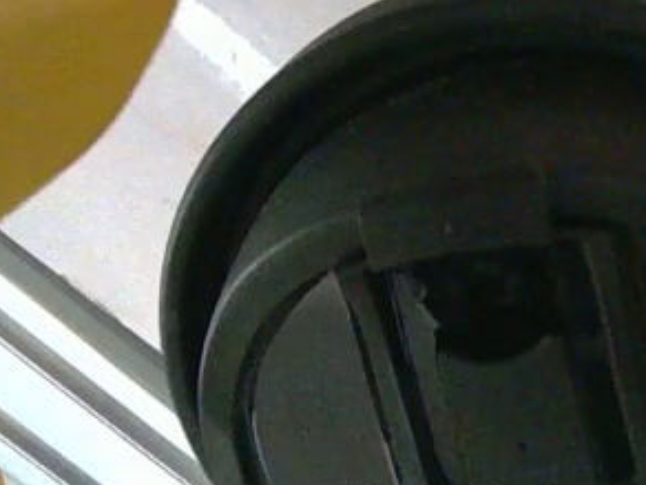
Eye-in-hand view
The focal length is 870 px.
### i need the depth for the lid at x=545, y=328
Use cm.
approx. 7.7 cm

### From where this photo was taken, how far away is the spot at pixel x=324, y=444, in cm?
approx. 9.0 cm

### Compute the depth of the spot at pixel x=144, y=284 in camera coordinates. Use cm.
approx. 23.9 cm

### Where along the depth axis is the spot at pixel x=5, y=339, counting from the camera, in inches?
approx. 10.2 in

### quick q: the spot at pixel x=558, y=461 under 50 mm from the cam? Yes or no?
no

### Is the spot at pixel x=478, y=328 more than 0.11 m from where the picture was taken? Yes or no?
no

